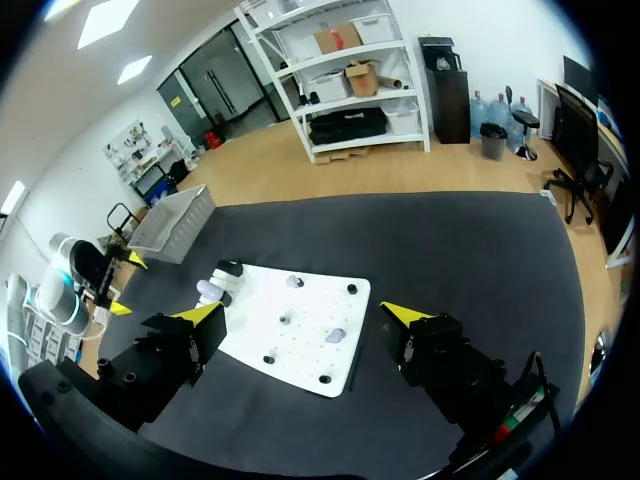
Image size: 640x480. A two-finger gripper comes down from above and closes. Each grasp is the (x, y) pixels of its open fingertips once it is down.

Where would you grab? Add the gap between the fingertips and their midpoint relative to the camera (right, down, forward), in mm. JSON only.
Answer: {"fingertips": [[292, 291], [299, 272]], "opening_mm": 32, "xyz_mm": [-18, 73, 310]}

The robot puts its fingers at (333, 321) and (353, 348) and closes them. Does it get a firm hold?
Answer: Yes

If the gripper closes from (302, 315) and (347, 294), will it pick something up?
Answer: No

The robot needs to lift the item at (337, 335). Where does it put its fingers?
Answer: [[329, 328], [346, 349]]

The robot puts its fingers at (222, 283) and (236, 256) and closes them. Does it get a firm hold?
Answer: Yes

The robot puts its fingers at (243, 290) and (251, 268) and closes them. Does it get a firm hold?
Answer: No

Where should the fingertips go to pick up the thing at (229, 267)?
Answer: [[224, 283], [235, 257]]

